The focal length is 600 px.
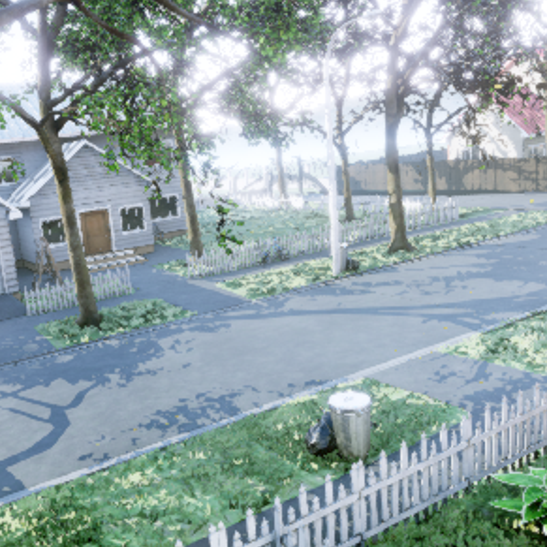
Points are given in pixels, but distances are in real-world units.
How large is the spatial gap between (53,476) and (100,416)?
7.50 ft

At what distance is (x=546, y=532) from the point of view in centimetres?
758

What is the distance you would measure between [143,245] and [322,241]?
8.71 m

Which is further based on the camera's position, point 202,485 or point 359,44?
point 359,44

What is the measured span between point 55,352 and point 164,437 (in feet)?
21.9

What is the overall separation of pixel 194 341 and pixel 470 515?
9.56 m

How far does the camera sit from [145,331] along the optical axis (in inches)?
699

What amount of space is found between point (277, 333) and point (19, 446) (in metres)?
7.84

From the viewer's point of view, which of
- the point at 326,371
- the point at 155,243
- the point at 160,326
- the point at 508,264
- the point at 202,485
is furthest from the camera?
the point at 155,243

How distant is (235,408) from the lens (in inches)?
482

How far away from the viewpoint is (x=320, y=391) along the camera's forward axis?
12.8 metres

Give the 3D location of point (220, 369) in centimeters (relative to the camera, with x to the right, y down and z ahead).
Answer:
(-134, 231, 1437)

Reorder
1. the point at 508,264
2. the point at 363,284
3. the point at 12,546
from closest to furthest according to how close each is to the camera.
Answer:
the point at 12,546 → the point at 363,284 → the point at 508,264

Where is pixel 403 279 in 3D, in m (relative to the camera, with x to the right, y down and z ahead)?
(4.26, 0.23, 21.94)

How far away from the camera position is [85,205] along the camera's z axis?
90.0ft

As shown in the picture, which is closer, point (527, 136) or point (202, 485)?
point (202, 485)

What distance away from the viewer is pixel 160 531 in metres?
8.19

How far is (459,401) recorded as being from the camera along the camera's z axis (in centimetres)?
1195

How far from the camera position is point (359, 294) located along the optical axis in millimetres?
20350

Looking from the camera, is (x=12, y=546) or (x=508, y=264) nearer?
(x=12, y=546)

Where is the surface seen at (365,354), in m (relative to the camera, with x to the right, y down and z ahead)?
(2.06, 1.95, 14.92)

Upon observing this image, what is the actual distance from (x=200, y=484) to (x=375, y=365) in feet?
19.9

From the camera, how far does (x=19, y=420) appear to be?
11988 mm
